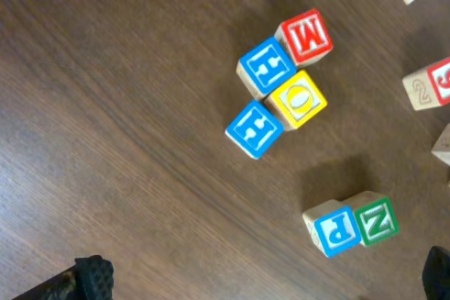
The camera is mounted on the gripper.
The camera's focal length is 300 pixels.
(1) Which way would a fan aimed from the blue block at (338, 233) at the blue-faced cube at (255, 129) push the air, right or left as seen by the camera?
(A) left (B) right
Solution: A
(2) Suppose the blue-faced cube at (255, 129) is rotated so it points at the blue block at (338, 233). Does it then point left or right in the camera's view?
(A) left (B) right
Solution: B
(3) If the picture were mirrored top-to-bottom, would the blue-faced cube at (255, 129) then sit nearer the bottom edge than the blue block at (338, 233)?
(A) yes (B) no
Solution: A
